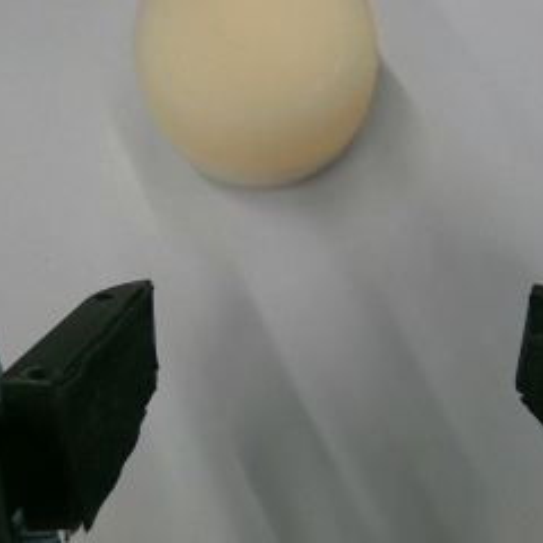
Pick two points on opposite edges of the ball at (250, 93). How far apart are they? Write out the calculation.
True size ≈ 5.8 cm
Edges: (145, 93), (372, 93)
Apparent size = 372 − 145 = 227 px
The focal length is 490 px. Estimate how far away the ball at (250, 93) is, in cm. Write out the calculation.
Depth = focal length × true size / apparent size = 490 × 5.8 / 227 = 12.5 cm
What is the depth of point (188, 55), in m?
0.120
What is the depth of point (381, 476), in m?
0.125
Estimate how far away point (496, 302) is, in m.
0.135
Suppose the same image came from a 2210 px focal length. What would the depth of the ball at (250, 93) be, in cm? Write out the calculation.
Depth = focal length × true size / apparent size = 2210 × 5.8 / 227 = 56.5 cm
